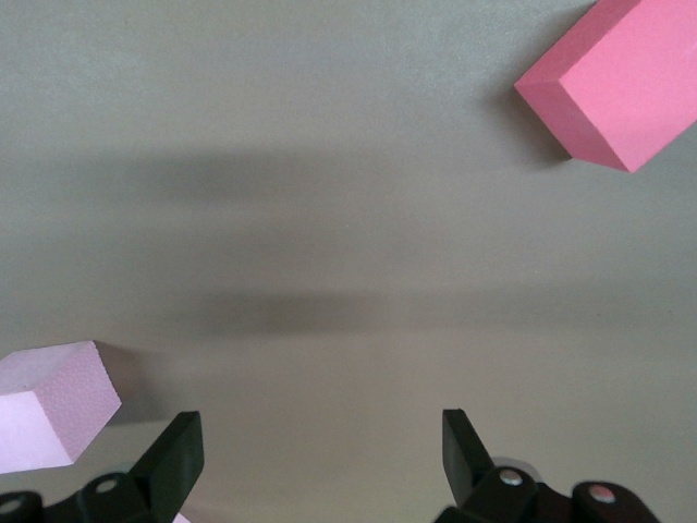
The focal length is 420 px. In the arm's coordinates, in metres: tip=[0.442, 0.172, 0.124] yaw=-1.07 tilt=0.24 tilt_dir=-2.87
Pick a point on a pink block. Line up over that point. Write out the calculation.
Pink block: at (59, 398)
Where the gripper would land: (343, 287)
Error right in the picture ≈ -0.181 m
Error up in the picture ≈ -0.060 m
Picture right, in the arm's axes = (cos(yaw), sin(yaw)) = (cos(-1.07), sin(-1.07)) = (0.480, -0.877)
Picture up, in the arm's axes = (-sin(yaw), cos(yaw)) = (0.877, 0.480)
Move = error right × picture right + error up × picture up = -0.181 × (0.480, -0.877) + (-0.060) × (0.877, 0.480) = (-0.140, 0.130) m
Target = tip + move = (0.442, 0.172) + (-0.140, 0.130) = (0.302, 0.302) m
Length of the move = √((-0.140)² + 0.130²) = 0.191 m
Lined up before the move (within 0.02 m)? 0.191 ≥ 0.02, so no
